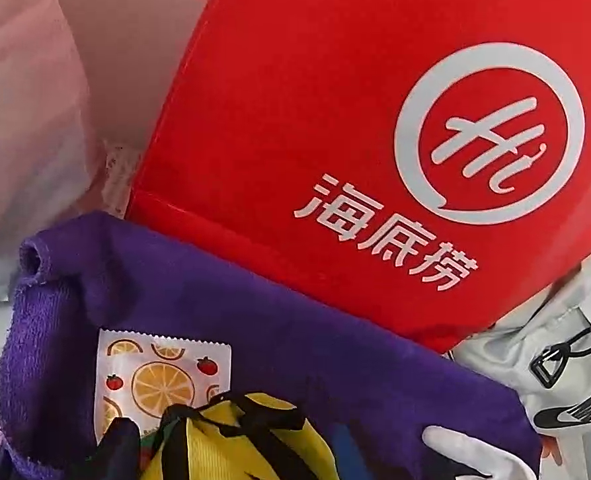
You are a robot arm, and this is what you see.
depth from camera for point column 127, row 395 14.9 centimeters.
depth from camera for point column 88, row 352 14.7 centimeters.
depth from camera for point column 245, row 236 18.5 centimeters.
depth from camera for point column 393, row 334 22.8 centimeters.
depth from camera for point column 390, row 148 15.0 centimeters.
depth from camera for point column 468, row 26 11.3 centimeters.
